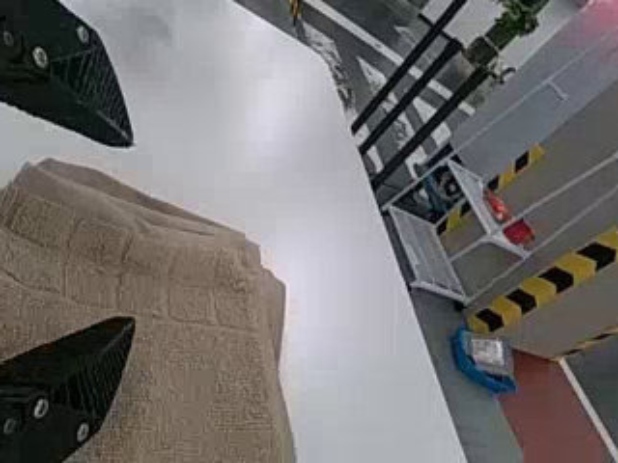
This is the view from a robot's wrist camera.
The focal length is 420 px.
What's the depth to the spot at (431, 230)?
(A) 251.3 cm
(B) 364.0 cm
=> (A) 251.3 cm
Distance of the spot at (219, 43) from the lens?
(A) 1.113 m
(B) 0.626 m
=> (B) 0.626 m
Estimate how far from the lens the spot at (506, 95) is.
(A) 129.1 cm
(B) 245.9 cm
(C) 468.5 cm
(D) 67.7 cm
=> (B) 245.9 cm
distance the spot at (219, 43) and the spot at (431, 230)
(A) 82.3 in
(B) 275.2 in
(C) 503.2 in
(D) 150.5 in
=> (A) 82.3 in
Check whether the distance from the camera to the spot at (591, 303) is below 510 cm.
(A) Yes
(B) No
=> (A) Yes
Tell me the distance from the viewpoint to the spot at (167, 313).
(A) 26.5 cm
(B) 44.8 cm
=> (A) 26.5 cm
